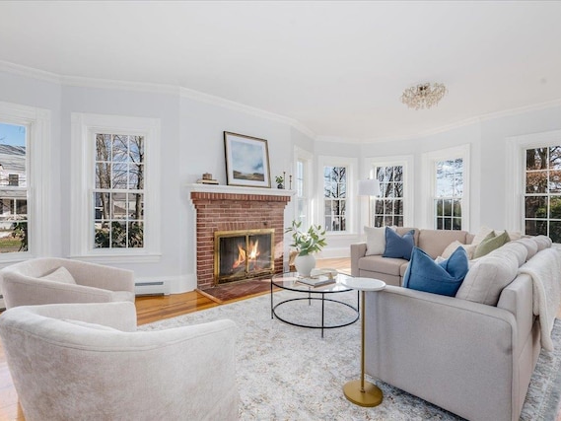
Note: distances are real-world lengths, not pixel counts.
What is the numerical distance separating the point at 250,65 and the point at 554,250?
11.1 ft

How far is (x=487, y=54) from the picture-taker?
309 cm

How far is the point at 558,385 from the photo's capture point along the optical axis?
6.62ft

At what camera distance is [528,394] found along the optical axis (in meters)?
1.90

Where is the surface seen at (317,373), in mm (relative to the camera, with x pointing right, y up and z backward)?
(253, -1105, -2110)

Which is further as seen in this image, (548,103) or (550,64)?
(548,103)

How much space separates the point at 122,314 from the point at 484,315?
1879mm

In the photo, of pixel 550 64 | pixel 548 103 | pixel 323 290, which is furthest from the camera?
pixel 548 103

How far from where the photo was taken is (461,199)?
559cm

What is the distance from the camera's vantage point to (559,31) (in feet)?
8.76

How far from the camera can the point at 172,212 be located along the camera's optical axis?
3.99 m

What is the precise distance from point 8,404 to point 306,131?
5397mm

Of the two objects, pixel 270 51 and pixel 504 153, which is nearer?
pixel 270 51

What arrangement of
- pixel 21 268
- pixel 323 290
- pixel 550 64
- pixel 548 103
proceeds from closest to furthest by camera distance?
pixel 21 268
pixel 323 290
pixel 550 64
pixel 548 103

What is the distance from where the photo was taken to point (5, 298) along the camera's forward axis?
1.90m

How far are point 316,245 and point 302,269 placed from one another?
273 millimetres

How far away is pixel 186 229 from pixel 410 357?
3.11m

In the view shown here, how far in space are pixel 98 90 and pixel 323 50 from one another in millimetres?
2723

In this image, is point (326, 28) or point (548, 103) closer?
point (326, 28)

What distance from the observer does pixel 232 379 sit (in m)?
1.26

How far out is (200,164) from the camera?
166 inches

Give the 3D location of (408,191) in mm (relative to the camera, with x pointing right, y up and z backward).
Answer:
(2616, 384, -6376)

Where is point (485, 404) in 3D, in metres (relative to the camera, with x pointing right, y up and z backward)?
(0.99, -0.94, -1.51)
